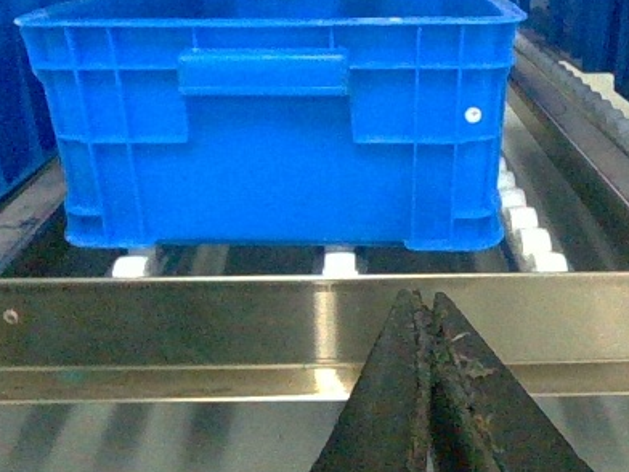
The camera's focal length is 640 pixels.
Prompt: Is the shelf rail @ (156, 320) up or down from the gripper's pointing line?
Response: In gripper coordinates, the vertical direction toward the shelf rail @ (156, 320) is down.

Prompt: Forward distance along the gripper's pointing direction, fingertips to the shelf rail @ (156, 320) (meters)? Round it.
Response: The axial distance from the jaws to the shelf rail @ (156, 320) is 0.22 m.

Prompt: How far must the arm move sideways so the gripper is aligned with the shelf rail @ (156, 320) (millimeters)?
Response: For the fingers to line up with the shelf rail @ (156, 320), the hand should shift 138 mm to the left.

